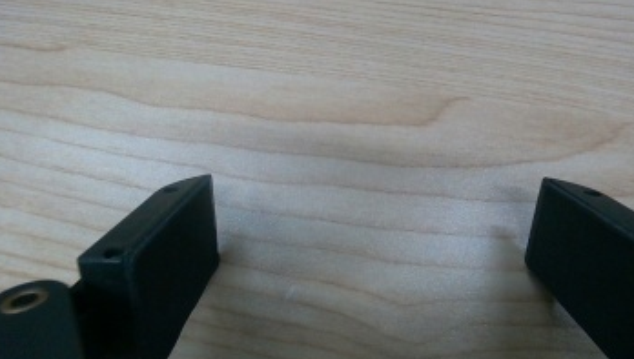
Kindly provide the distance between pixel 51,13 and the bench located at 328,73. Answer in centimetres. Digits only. 10.8
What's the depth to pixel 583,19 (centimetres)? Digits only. 13.9
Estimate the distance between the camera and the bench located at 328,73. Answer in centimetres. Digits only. 13.2
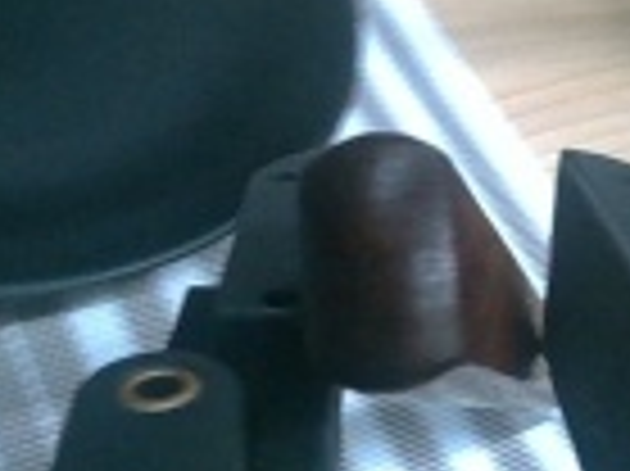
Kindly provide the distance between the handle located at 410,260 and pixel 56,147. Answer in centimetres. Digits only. 17.3
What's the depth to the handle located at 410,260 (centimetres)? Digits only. 7.7
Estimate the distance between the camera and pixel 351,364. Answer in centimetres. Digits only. 7.8
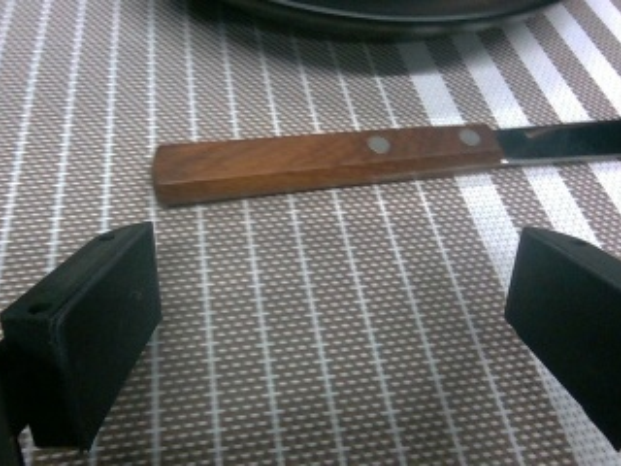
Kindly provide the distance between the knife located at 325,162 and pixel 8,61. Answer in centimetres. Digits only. 11.5
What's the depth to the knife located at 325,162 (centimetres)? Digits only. 11.7
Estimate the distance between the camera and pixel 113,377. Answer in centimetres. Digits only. 7.1
